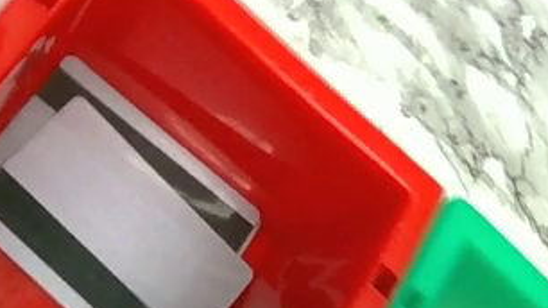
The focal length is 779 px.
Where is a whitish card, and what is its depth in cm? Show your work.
Location: (131, 224)
Edge pixels: (55, 298), (167, 183)
Size in the image = √((167 - 55)² + (298 - 183)²) = 161 px
Actual size ≈ 5.4 cm
Depth = focal length · actual size / size in the image = 779 · 5.4 / 161 = 26.1 cm
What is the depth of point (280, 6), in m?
0.296
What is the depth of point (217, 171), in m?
0.270
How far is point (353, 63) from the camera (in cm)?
30.7
